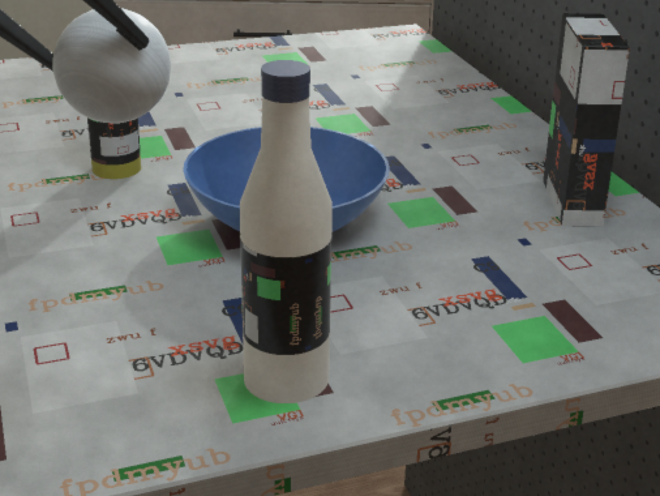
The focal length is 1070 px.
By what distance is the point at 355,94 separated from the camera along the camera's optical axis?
1245 millimetres

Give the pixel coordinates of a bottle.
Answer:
[286, 248]

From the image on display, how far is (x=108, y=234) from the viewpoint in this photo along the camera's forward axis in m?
0.942

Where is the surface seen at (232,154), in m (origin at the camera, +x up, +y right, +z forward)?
(0.088, -0.091, 1.006)

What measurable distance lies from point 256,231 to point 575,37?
1.282 feet

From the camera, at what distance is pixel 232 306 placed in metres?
0.844

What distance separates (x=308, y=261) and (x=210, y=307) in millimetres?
178

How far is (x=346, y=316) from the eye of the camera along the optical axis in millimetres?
833

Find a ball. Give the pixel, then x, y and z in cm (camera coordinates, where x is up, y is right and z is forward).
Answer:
[110, 68], at (9.9, -12.1, 58.9)

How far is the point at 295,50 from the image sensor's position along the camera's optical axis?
1379 mm

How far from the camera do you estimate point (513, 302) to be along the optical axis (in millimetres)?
854

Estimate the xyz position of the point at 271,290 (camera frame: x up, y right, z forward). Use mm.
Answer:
(-27, -37, 694)

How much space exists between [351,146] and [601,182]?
0.233m

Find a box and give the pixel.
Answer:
[585, 118]

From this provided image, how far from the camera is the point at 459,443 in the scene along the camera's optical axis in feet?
2.407

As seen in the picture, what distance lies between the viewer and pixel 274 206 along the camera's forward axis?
2.192 feet
